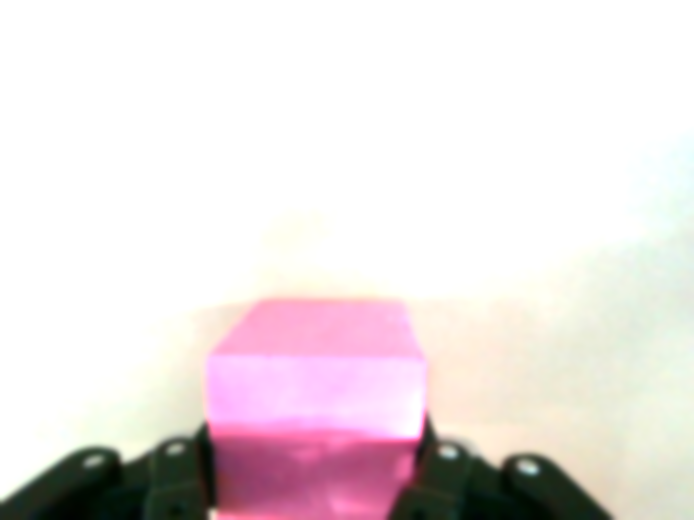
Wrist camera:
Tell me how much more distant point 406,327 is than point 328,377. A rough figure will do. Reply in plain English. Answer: Point 406,327 is 3 cm farther back.
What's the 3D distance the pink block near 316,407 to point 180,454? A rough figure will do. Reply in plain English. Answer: approx 4 cm
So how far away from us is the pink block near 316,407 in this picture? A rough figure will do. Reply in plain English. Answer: It's 11 cm away.
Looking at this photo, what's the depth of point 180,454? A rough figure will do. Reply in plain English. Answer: Estimated at 11 cm.
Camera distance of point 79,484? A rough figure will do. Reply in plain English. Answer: It's about 10 cm away.
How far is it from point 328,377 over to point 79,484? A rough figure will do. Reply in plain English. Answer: About 6 cm apart.
